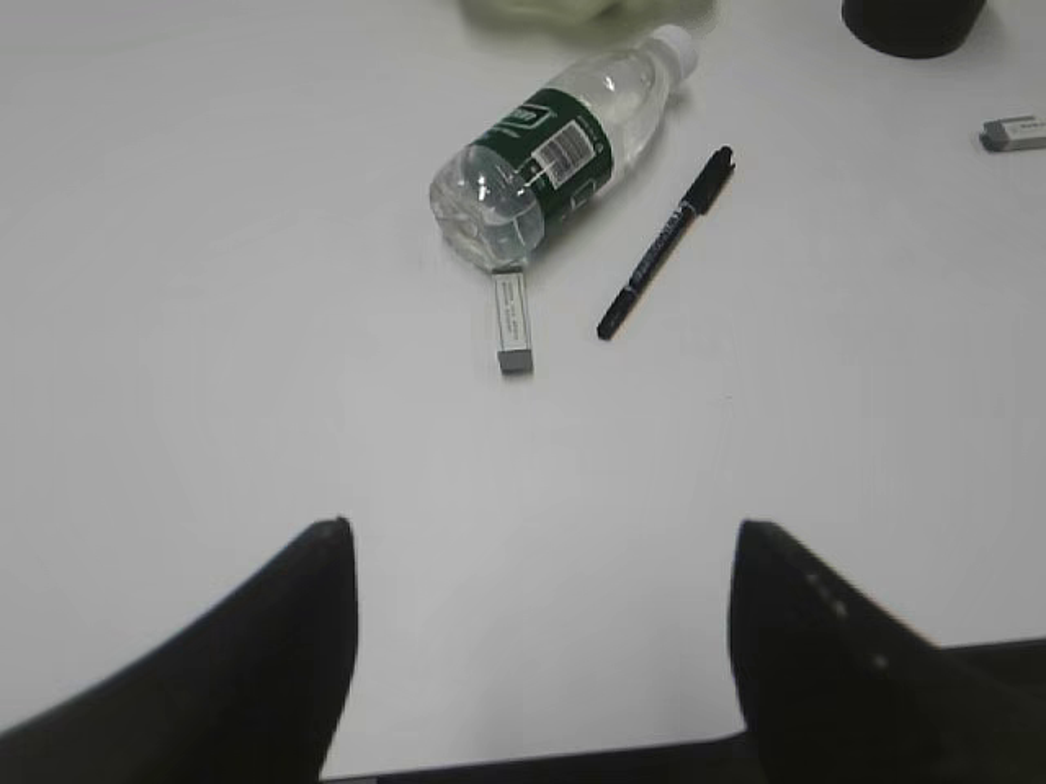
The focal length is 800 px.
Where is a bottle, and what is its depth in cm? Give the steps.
Position in the image: (579, 134)
Endpoints: (531, 98), (611, 184)
Size in the image = √((611 - 531)² + (184 - 98)²) = 117 px
Real size ≈ 5.6 cm
Distance = focal length × real size / size in the image = 800 × 5.6 / 117 = 38.3 cm
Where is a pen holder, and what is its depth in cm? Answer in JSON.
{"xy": [906, 28], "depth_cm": 46.4}
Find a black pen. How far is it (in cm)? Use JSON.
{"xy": [716, 172], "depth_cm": 41.8}
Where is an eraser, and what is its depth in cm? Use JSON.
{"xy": [510, 286], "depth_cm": 38.7}
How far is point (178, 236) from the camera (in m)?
0.42
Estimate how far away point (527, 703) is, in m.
0.30
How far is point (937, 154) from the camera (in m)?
0.44
